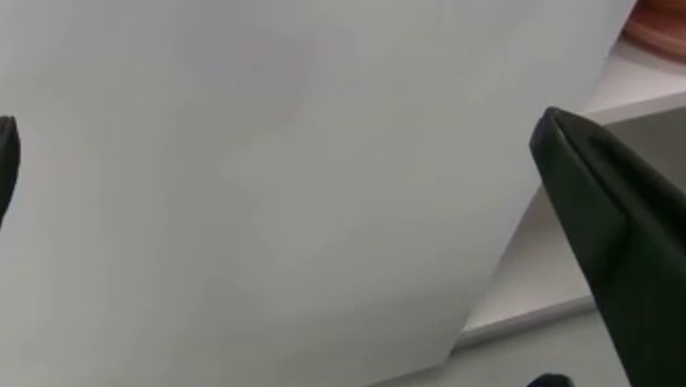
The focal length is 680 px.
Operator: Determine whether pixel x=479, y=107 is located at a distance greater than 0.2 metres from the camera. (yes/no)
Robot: Yes.
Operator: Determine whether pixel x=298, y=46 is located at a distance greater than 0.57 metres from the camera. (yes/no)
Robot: No.
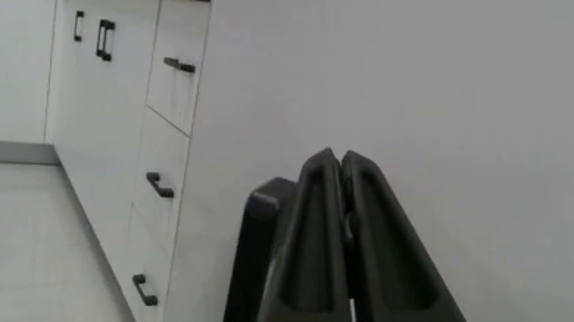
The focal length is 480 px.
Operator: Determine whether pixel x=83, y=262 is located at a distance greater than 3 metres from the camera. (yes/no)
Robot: No.
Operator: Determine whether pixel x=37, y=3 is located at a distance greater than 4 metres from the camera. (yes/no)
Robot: No.
